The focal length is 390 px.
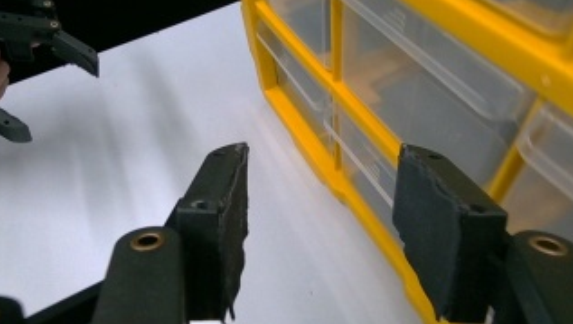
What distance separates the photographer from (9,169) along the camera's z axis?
402mm

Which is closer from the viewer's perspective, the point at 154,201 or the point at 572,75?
the point at 572,75

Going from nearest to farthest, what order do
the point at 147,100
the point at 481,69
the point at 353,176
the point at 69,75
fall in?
the point at 481,69
the point at 353,176
the point at 147,100
the point at 69,75

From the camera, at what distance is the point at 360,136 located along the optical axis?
24.1 centimetres

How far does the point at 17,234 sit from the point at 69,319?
1.168 feet

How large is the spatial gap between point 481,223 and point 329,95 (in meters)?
0.19

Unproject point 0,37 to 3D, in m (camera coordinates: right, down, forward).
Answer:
(-0.227, -0.099, 0.305)

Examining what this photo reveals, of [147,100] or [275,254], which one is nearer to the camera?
[275,254]

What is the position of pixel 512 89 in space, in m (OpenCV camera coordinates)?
(0.074, -0.024, 0.128)

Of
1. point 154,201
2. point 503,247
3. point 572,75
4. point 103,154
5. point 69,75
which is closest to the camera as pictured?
point 503,247

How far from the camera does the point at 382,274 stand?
293mm

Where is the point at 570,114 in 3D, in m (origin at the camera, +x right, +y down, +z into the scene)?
(0.082, -0.014, 0.113)

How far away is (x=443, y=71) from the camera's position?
0.15 meters

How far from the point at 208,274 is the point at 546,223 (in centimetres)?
12.5

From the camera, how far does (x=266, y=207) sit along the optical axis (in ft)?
1.11

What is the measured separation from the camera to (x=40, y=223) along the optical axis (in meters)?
0.36

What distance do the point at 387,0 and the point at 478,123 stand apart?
0.211ft

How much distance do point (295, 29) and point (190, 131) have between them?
0.18m

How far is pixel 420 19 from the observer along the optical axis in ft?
0.50

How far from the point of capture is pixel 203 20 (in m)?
0.53

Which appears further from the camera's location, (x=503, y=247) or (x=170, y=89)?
(x=170, y=89)

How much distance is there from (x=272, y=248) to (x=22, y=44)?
0.27 metres

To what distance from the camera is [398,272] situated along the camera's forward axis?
0.28 metres
